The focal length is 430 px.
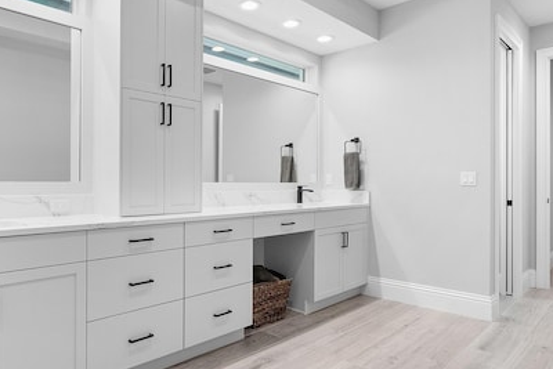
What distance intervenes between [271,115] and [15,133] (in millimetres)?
2239

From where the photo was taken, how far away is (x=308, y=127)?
4.34 metres

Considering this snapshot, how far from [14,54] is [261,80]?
6.81 ft

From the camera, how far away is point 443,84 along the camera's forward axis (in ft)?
12.0

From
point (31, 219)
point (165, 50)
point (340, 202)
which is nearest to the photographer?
point (31, 219)

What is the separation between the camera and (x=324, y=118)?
4.41 m

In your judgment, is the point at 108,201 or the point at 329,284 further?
the point at 329,284

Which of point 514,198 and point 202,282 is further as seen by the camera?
point 514,198

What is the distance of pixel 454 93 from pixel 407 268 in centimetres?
151

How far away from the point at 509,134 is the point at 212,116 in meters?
2.78

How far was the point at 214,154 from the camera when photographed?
3.32 metres

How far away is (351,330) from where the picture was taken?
3.11 metres

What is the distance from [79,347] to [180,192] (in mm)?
1065

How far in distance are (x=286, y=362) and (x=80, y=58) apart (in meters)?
2.21

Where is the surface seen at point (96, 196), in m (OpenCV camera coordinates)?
(-1.11, 0.08, 2.50)

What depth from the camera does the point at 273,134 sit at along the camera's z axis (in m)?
3.95

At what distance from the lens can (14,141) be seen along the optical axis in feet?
7.23

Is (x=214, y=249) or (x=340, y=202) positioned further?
(x=340, y=202)

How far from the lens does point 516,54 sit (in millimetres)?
4315

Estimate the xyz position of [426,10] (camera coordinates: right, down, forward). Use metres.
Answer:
(1.24, -1.47, 3.74)

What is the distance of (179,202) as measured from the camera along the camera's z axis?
8.62 ft

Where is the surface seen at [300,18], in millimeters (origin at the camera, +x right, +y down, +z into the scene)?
(180, -1338, 3452)

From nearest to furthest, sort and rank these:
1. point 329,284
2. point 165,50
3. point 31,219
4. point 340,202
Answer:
point 31,219, point 165,50, point 329,284, point 340,202
